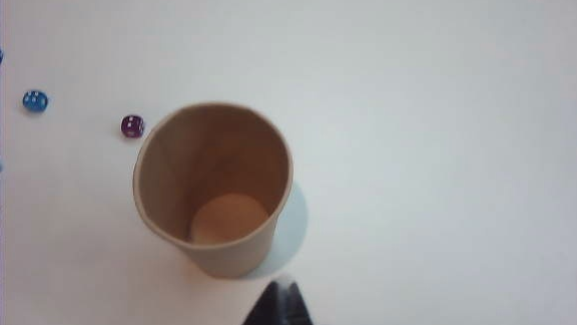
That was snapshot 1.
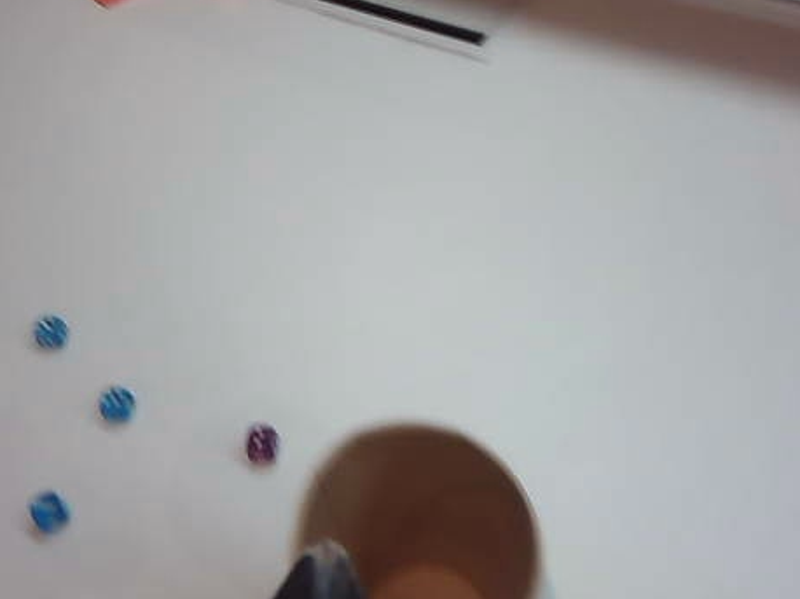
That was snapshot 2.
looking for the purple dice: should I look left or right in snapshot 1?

left

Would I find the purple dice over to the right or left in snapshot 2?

left

